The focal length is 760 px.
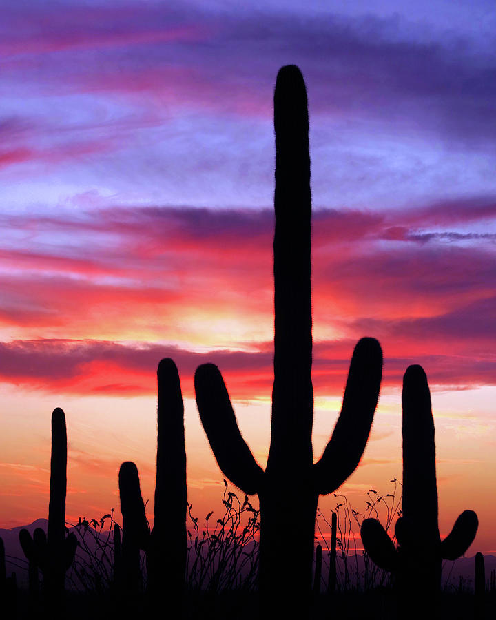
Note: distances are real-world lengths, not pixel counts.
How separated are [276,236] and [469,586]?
1610cm

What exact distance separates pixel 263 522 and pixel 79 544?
3.31 m

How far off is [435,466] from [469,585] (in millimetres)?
13129

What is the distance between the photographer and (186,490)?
27.2 feet

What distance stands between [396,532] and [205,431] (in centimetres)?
205

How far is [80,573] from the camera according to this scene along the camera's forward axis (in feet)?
29.7

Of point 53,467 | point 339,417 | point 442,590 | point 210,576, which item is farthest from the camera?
point 442,590

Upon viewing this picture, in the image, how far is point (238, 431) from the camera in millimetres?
7215

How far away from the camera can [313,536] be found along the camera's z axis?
7.00m

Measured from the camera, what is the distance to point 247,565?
918 centimetres

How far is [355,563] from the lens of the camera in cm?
1065

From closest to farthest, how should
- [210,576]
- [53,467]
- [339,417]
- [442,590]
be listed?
[339,417], [210,576], [53,467], [442,590]

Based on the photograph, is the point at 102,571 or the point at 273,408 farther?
the point at 102,571

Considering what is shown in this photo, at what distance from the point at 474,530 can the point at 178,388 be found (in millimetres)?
3541

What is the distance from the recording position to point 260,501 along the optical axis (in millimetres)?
7211

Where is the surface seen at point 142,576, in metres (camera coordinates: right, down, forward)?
(-1.22, 3.11, 8.79)

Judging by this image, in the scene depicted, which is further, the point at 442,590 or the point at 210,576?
the point at 442,590

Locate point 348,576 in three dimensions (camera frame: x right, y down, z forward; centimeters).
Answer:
(142, 376, 1064)

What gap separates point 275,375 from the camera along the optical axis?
715cm

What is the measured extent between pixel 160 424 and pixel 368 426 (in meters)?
2.50

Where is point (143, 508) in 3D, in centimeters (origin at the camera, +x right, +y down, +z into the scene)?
(-117, 223, 850)

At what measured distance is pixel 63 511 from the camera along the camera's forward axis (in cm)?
1312

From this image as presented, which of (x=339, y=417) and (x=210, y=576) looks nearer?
(x=339, y=417)
